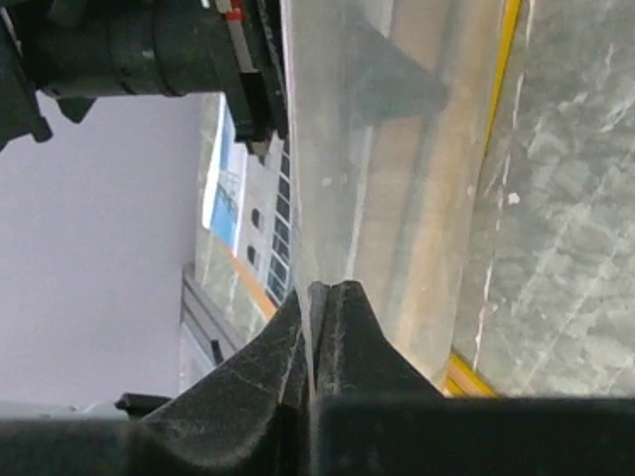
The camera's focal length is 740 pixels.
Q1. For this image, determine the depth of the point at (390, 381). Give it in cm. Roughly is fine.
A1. 9

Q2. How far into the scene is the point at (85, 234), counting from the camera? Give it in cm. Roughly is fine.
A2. 83

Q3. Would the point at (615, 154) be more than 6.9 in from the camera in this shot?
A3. Yes

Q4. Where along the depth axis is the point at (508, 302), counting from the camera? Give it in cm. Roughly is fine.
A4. 38

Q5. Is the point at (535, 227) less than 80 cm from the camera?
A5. Yes

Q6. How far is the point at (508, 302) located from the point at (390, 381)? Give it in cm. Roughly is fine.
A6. 30

